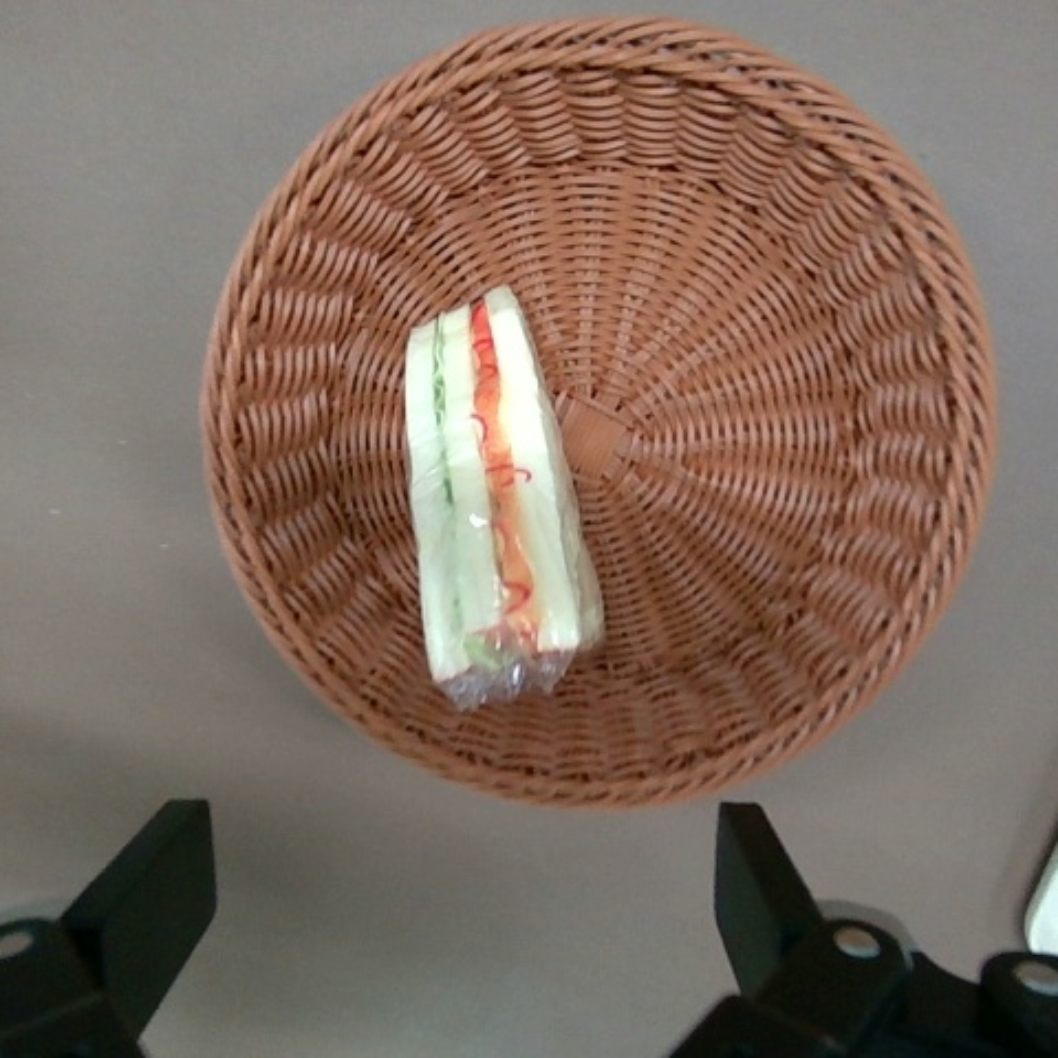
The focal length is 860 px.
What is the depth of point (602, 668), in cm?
38.2
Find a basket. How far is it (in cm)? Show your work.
Pixel: (741, 281)
Endpoints: (203, 413), (992, 413)
Size in pixels = 992 - 203 = 789 px
True size ≈ 28.9 cm
Distance from the camera = focal length · true size / size in pixels = 860 · 28.9 / 789 = 31.5 cm
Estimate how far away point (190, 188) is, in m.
0.355
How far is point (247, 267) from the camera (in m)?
0.310
